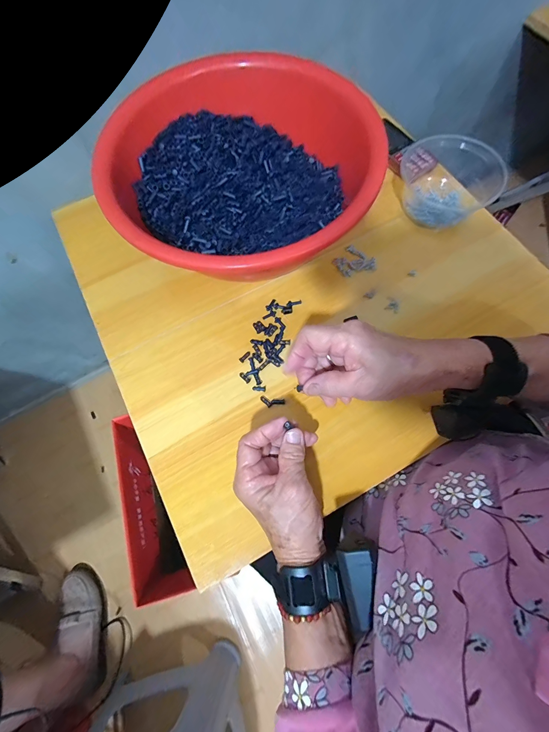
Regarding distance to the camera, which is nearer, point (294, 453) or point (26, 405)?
point (294, 453)

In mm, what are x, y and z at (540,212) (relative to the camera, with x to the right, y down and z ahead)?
(945, -545, 1041)

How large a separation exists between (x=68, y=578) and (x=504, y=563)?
0.92 metres

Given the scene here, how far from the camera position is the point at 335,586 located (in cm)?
26.2

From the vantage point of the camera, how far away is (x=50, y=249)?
541mm

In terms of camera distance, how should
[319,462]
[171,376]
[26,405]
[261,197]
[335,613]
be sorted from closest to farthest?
[335,613] < [319,462] < [171,376] < [261,197] < [26,405]

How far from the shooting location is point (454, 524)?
23.6 centimetres

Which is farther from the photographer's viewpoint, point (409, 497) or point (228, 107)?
point (228, 107)

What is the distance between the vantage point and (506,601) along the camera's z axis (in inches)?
7.07

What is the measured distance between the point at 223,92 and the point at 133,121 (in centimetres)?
14.0

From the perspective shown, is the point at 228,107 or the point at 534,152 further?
the point at 534,152

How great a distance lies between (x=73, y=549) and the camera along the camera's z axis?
777 mm

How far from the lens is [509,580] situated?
0.619ft

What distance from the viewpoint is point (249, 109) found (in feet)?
1.46

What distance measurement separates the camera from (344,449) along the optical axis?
0.36m

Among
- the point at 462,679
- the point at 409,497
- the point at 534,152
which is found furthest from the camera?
the point at 534,152

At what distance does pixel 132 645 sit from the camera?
702mm

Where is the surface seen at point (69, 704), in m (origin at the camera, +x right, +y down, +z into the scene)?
(-0.426, 0.705, 0.610)

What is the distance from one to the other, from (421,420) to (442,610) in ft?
0.66

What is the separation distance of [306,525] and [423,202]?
1.562 feet

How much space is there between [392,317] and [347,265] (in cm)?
9.9

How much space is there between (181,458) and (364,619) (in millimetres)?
239

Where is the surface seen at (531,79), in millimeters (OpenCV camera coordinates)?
(681, -759, 775)
